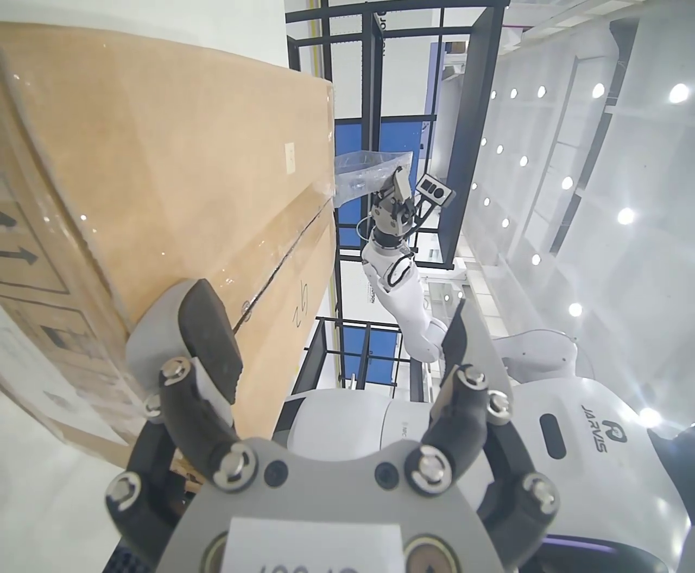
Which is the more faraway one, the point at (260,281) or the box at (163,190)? the point at (260,281)
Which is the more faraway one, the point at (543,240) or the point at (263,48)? the point at (543,240)
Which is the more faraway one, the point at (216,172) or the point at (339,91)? the point at (339,91)
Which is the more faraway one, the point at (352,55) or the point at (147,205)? the point at (352,55)
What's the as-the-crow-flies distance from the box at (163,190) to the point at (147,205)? about 0.9 cm
